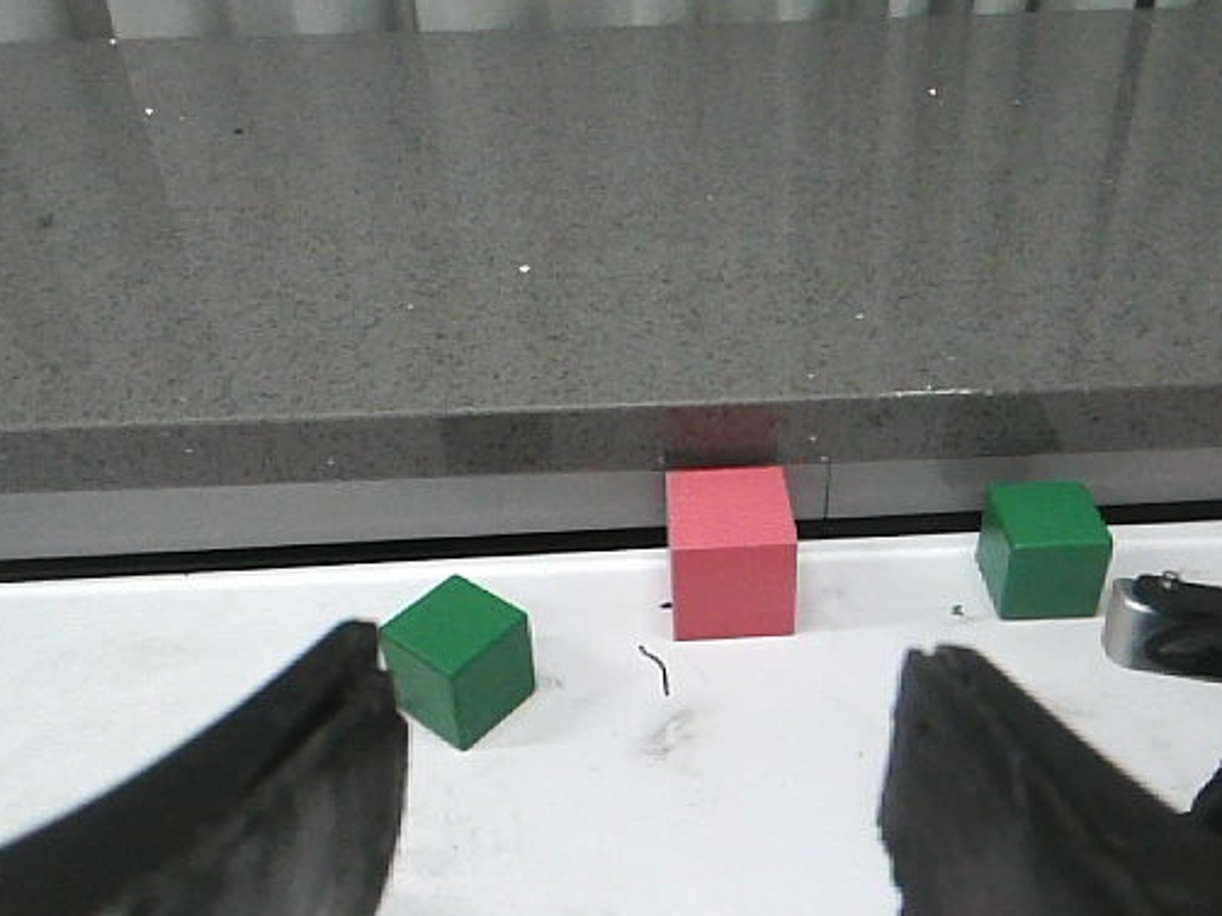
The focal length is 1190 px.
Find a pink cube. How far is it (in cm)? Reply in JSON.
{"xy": [727, 513], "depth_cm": 56.6}
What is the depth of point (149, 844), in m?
0.072
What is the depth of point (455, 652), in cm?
51.1
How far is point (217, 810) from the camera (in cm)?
7.7
